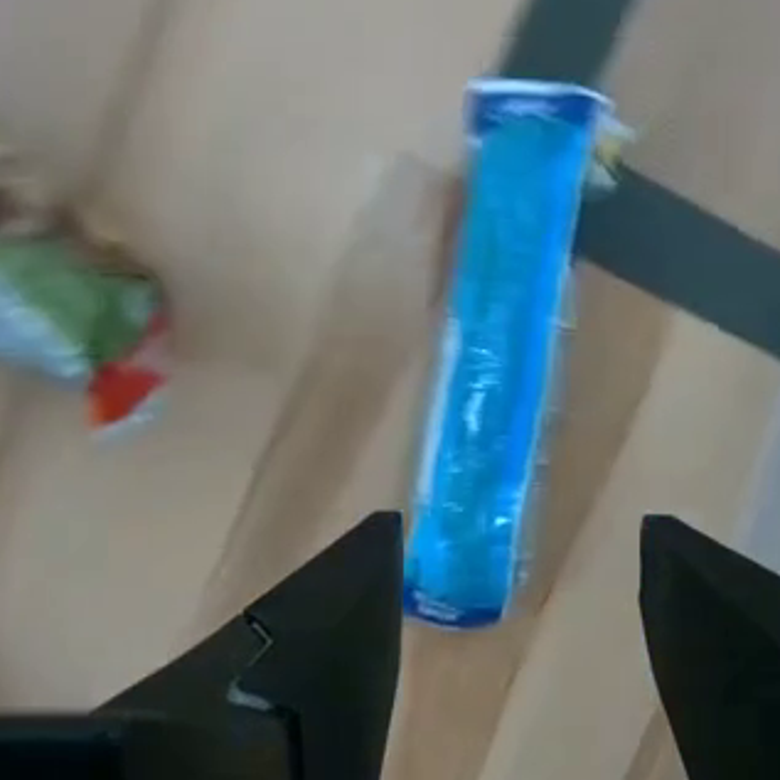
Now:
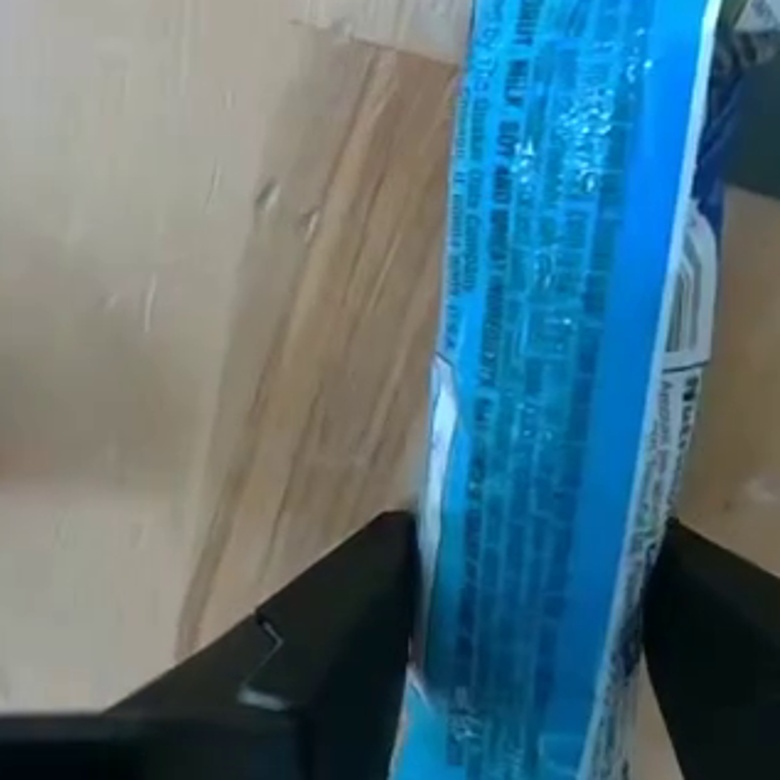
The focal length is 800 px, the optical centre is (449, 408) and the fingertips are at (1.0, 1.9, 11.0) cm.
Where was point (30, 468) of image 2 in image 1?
[212, 354]
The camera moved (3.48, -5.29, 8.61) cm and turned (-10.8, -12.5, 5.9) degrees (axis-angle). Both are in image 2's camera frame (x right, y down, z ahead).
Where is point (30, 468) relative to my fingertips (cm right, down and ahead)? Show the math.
In image 1: (212, 354)
Lens distortion: small
Corrected for the turn = (212, 354) rotated by (10.8, 12.5, -5.9) degrees = (377, 220)
Shift in x = 377 - 30 = 347 px
Pixels from centre = 377 - 449 = -72 px
Depth = (focal length * move right - pixels from centre * move ahead) / shift = (800 * 3.48 - (-72) * 8.61) / 347 = (2784 - (-619.92)) / 347 = 3403.92 / 347 = 9.8 cm
Right of the camera = (x - centre x) * depth / focal length = (30 - 449) * 9.8 / 800 = -5.1 cm
Down from the camera = (y - centre y) * depth / focal length = (468 - 408) * 9.8 / 800 = 0.7 cm
From the fingertips = (right, down, depth) - fingertips = (-5.1, 0.7, 9.8) - (1.0, 1.9, 11.0) = (-6.1, -1.2, -1.2) cm
If I closed now, would that point be between the fingertips? no
